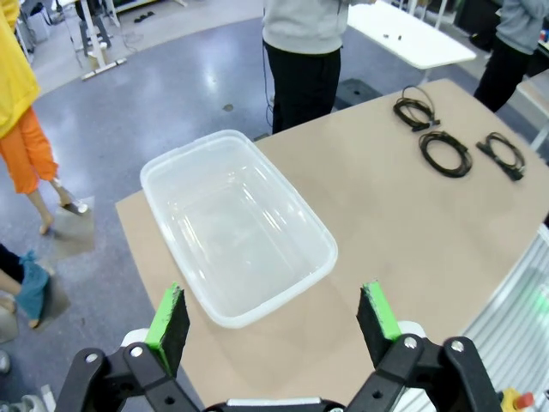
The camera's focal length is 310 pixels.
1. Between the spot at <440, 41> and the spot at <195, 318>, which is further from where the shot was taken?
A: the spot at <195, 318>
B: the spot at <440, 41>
B
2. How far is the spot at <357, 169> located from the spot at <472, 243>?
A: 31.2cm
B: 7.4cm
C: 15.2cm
A
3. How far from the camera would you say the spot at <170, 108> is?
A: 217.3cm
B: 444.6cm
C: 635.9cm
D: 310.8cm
A
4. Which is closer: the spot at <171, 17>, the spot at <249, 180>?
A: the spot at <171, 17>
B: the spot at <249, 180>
B
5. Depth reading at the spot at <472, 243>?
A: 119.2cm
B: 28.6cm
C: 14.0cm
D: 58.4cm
D
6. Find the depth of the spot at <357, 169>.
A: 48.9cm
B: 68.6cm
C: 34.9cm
B
